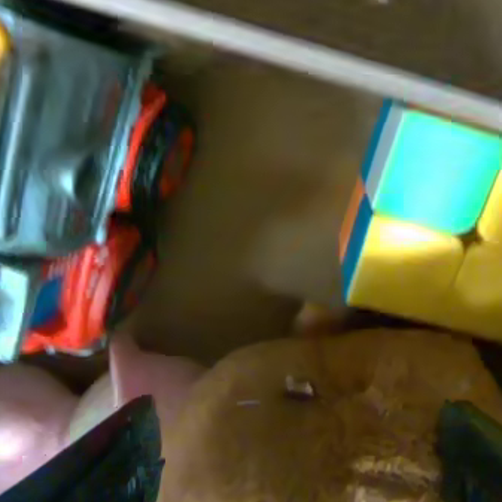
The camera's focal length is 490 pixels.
Along the approach axis only, how far from the fingertips to the toy truck (centimeters)? Just the number.
2.0
How far must the jaws travel forward to reach the level of the pink toy (centimeters)? Just the number.
4.1
how far is the toy truck off the gripper line vertically in the hand cam
In centimeters, please. Just the number. Count up as positive.
2.2
Do I correct left or right to get aligned with the toy truck?
left
The pink toy: left or right of the hand?
left
